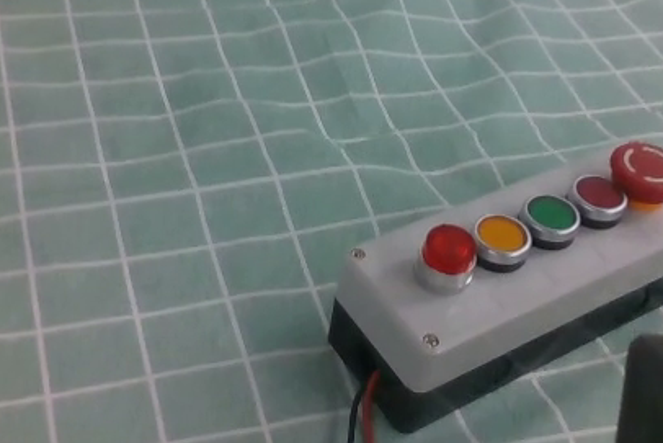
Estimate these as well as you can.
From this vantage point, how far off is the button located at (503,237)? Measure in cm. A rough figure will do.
47 cm
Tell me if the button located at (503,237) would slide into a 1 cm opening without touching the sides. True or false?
false
